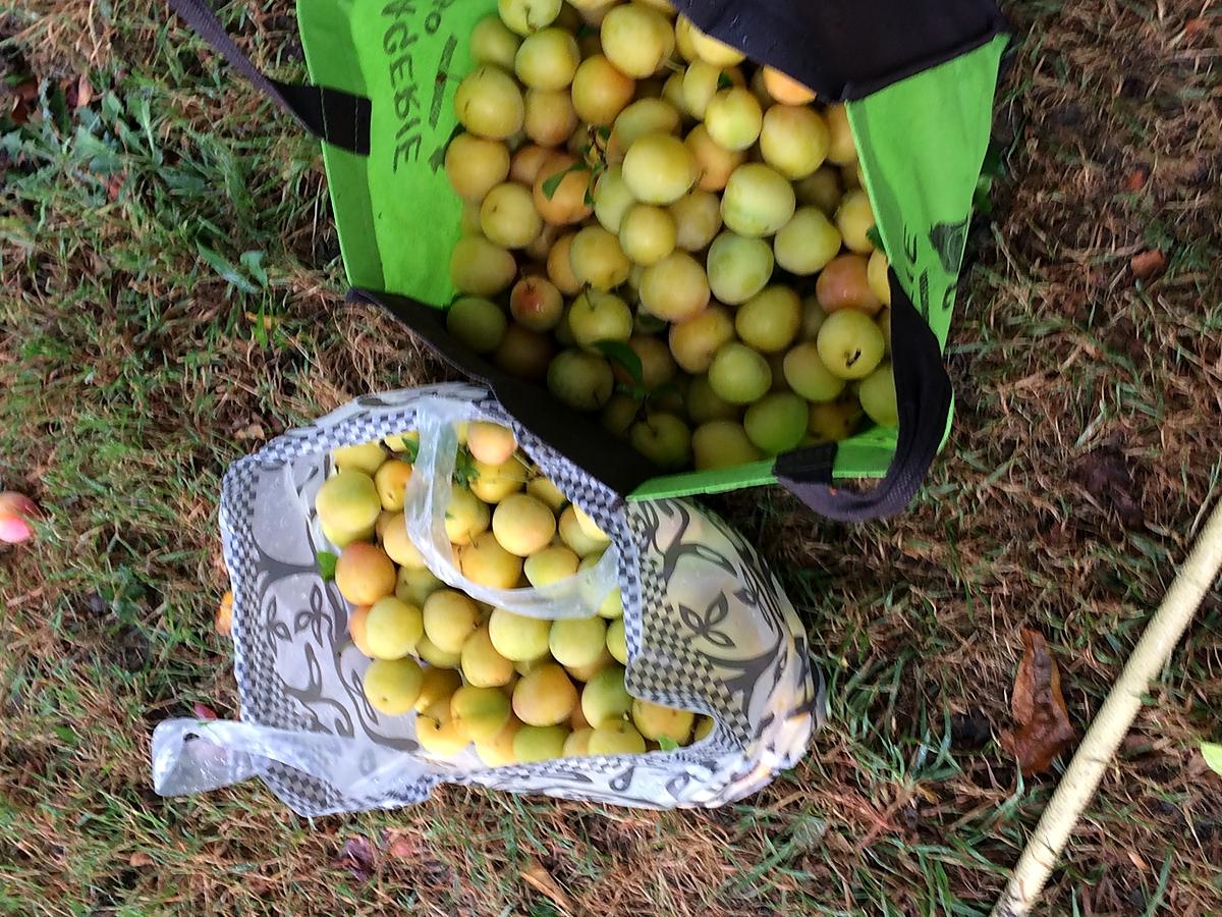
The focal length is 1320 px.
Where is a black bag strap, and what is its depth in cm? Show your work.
Pixel: (911, 433)
Edge pixels: (833, 519), (936, 337)
Size in pixels = √((936 − 833)² + (519 − 337)²) = 209 px
Real size ≈ 9.1 cm
Distance = focal length × real size ÷ size in pixels = 1320 × 9.1 ÷ 209 = 57.5 cm
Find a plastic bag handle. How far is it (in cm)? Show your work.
Pixel: (268, 748)
Edge pixels: (153, 751), (439, 770)
Size in pixels = √((439 − 153)² + (770 − 751)²) = 287 px
Real size ≈ 17.0 cm
Distance = focal length × real size ÷ size in pixels = 1320 × 17.0 ÷ 287 = 78.2 cm
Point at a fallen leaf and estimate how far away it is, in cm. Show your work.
Pixel: (1038, 709)
Edge pixels: (1037, 631), (1038, 772)
Size in pixels = √((1038 − 1037)² + (772 − 631)²) = 141 px
Real size ≈ 8.5 cm
Distance = focal length × real size ÷ size in pixels = 1320 × 8.5 ÷ 141 = 79.6 cm
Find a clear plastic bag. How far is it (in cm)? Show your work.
Pixel: (378, 756)
Edge pixels: (236, 634), (808, 662)
Size in pixels = √((808 − 236)² + (662 − 634)²) = 573 px
Real size ≈ 32.7 cm
Distance = focal length × real size ÷ size in pixels = 1320 × 32.7 ÷ 573 = 75.3 cm
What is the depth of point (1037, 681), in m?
0.79
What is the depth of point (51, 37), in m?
0.91
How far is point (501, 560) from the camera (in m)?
0.74
